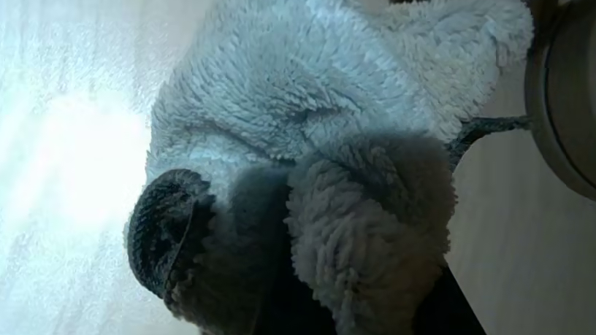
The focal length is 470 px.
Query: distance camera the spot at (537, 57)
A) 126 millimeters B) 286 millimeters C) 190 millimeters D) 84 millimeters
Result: B
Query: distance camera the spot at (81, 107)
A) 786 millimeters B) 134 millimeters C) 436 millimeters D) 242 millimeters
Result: D
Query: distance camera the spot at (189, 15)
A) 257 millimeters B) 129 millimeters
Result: A
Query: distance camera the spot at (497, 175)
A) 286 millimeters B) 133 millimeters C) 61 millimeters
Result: A
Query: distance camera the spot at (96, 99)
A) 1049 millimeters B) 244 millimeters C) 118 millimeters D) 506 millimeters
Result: B
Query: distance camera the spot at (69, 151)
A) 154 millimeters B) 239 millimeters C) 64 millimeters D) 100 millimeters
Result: B
